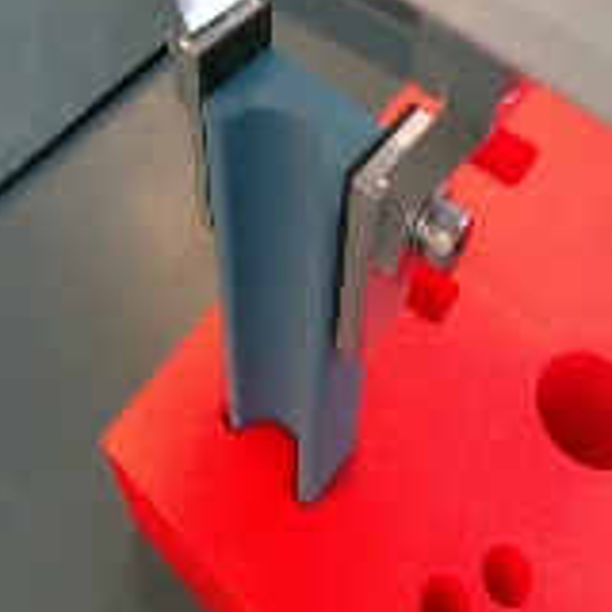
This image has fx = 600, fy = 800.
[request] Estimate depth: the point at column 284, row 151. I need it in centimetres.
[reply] Roughly 13.1 cm
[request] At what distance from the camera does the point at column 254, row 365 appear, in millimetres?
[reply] Roughly 176 mm
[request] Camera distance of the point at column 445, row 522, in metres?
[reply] Roughly 0.178 m
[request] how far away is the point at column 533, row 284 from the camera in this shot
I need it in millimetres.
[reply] Roughly 225 mm
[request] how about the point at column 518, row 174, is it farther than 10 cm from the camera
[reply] Yes
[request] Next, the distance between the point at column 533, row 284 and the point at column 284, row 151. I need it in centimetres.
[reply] Roughly 13.0 cm
